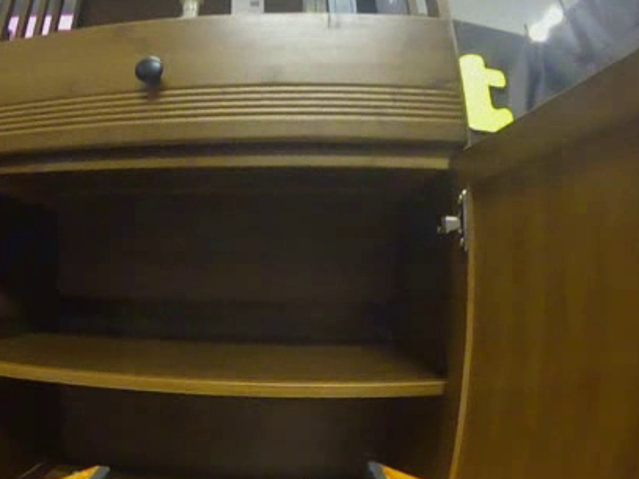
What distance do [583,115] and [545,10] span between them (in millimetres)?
1571

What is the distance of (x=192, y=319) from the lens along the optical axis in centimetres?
72.5

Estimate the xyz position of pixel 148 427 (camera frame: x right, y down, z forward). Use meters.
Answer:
(-0.268, 0.346, 0.727)

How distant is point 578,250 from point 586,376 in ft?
0.256

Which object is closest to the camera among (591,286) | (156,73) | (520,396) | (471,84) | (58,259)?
(591,286)

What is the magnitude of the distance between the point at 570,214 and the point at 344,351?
39.9cm

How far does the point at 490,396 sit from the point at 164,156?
13.77 inches

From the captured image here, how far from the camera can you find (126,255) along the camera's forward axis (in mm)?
725

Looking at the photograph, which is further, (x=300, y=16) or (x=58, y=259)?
(x=58, y=259)

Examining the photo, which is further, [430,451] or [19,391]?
[19,391]

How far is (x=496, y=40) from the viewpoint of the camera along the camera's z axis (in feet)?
4.764

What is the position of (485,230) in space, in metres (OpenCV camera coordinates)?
(0.134, -0.009, 0.390)

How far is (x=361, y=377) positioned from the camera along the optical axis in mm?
443

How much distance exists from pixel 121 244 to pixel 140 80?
389mm

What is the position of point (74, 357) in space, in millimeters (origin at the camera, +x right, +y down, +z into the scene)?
(-249, 138, 462)

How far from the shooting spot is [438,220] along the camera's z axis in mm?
493

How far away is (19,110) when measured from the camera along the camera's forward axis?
0.408 metres

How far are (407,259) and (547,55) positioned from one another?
117.8cm

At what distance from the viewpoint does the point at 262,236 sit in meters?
0.743

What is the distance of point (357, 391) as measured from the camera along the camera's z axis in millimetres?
413

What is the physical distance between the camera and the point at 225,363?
1.589 ft

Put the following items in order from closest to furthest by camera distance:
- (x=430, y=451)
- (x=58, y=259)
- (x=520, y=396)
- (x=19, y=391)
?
1. (x=520, y=396)
2. (x=430, y=451)
3. (x=19, y=391)
4. (x=58, y=259)

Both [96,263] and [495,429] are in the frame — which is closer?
[495,429]
